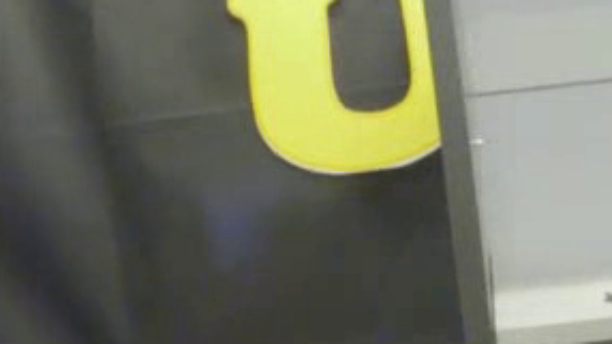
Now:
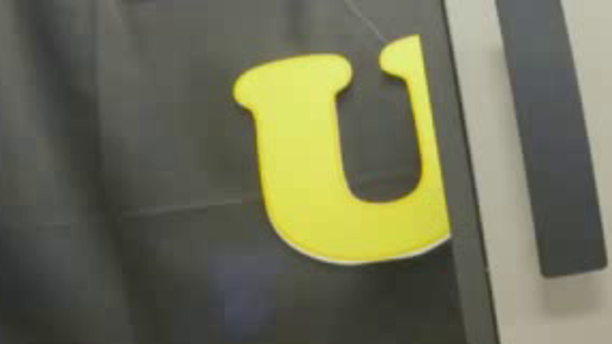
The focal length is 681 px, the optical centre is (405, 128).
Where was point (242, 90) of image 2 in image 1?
[235, 1]
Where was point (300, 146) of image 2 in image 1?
[291, 56]
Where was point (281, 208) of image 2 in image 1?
[270, 117]
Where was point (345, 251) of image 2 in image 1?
[334, 160]
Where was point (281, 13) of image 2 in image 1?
out of view
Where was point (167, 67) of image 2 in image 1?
out of view
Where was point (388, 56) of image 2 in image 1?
out of view
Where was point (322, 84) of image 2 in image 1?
out of view
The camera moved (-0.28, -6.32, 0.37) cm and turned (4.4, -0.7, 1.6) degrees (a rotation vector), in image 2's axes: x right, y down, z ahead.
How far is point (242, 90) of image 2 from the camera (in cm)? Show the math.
Match in image 1: (235, 1)
Lens distortion: too large to triangulate
Estimated depth: about 96.1 cm
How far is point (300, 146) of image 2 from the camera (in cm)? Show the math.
Match in image 1: (291, 56)
Lens distortion: too large to triangulate
Estimated depth: about 93.5 cm
